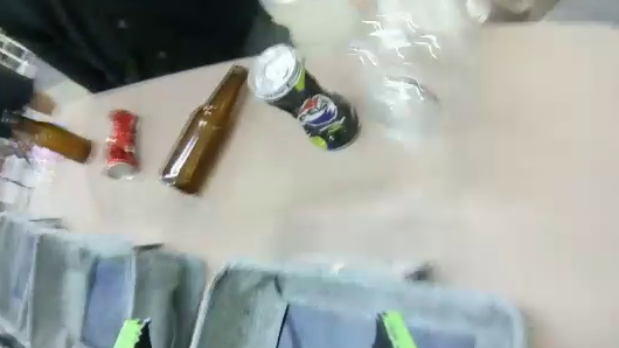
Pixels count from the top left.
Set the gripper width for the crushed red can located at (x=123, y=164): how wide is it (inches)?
2.0 inches.

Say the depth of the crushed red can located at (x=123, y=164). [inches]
26.7 inches.

